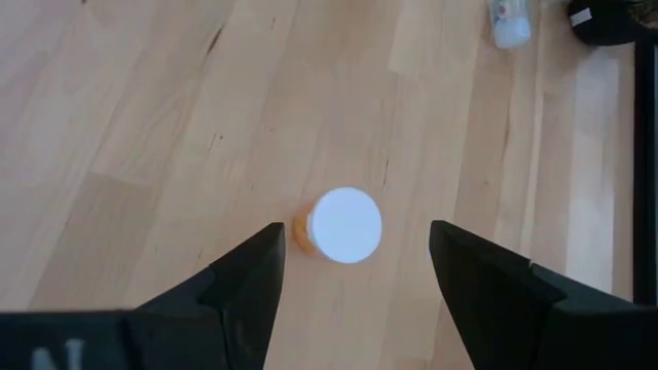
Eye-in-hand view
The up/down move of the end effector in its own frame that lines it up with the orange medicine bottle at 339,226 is 4 cm down.
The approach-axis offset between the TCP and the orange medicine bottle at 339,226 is 8 cm.
